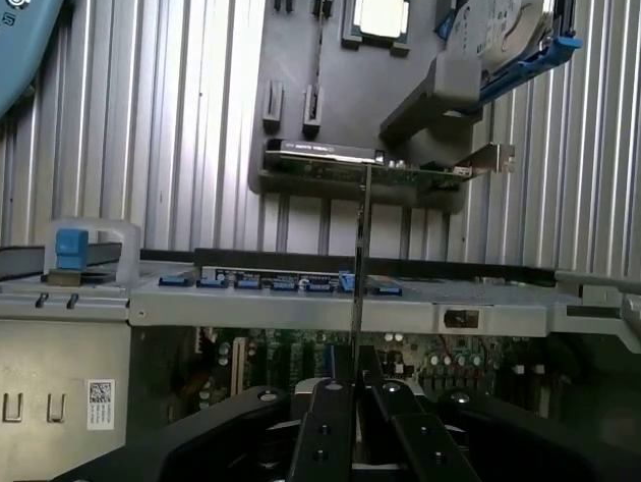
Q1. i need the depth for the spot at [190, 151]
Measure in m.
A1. Roughly 0.365 m.

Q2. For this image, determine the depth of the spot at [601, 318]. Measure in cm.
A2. It's 24.5 cm away.

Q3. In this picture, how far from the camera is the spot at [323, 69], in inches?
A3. Close to 14.5 in.

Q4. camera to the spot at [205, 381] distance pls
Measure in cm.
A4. I'd estimate 28.6 cm.

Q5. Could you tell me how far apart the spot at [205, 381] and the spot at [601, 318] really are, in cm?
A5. Roughly 26.6 cm.

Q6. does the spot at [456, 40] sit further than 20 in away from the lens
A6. No.

